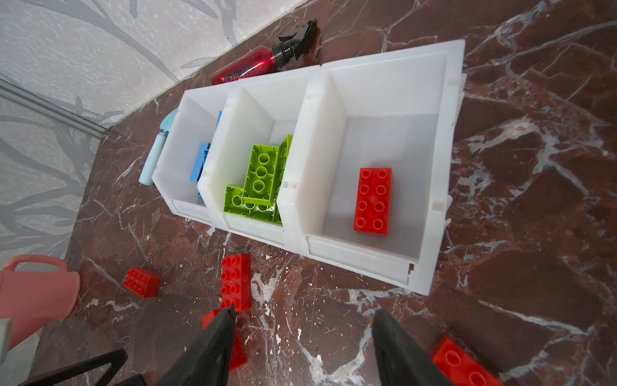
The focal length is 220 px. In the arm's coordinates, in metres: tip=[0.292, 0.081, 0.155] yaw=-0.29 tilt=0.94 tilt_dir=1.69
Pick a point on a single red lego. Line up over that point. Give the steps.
Single red lego: at (373, 200)
Spot straight below the gripper: (368, 298)
Gap right in the image ≈ 0.019 m
Gap up in the image ≈ 0.085 m
Image right, in the arm's axes = (cos(yaw), sin(yaw)) = (cos(-0.29), sin(-0.29)) = (0.958, -0.286)
Image up, in the arm's axes = (-sin(yaw), cos(yaw)) = (0.286, 0.958)
Move = gap right × image right + gap up × image up = 0.019 × (0.958, -0.286) + 0.085 × (0.286, 0.958) = (0.043, 0.076) m
Target = tip + move = (0.292, 0.081) + (0.043, 0.076) = (0.335, 0.157) m
Distance to move = √(0.043² + 0.076²) = 0.087 m
Lined up to begin with (within 0.02 m)? 0.087 ≥ 0.02, so no
